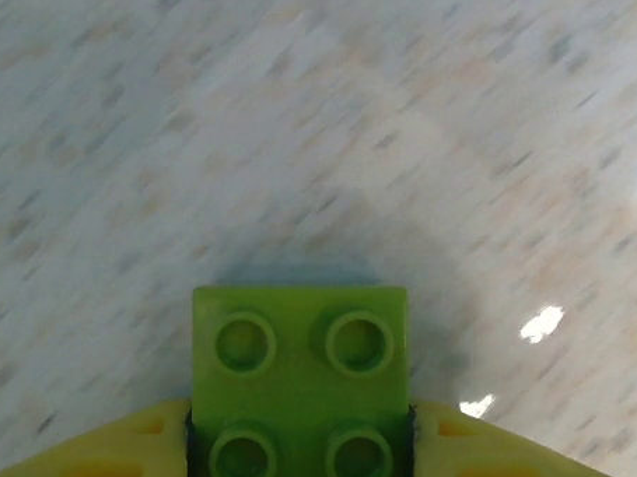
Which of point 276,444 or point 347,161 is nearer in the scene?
point 276,444

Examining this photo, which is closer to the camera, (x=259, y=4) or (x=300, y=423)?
(x=300, y=423)

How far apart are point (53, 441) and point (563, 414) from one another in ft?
0.301

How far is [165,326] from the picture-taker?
0.318 ft

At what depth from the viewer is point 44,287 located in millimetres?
96

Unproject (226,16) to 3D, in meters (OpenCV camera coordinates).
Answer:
(-0.017, -0.041, 0.099)

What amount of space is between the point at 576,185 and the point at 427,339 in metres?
0.039

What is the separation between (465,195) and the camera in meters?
0.100

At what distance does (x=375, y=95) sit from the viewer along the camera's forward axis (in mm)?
100

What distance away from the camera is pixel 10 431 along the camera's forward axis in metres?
0.095

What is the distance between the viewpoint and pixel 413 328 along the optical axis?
9.9 centimetres

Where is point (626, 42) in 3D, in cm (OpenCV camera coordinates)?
(5.7, -3.6, 10.2)

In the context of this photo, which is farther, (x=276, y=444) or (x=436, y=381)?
(x=436, y=381)

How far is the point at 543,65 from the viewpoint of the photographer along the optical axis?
10.1 centimetres

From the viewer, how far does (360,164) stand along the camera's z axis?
0.099m

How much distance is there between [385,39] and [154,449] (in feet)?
0.257

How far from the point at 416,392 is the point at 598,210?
0.154 feet

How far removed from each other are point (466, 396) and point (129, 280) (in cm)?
6.4

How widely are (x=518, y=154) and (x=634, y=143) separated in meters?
0.022

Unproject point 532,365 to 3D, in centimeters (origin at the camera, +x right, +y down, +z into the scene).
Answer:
(3.9, 2.3, 10.0)

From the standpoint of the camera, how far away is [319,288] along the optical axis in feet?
0.266
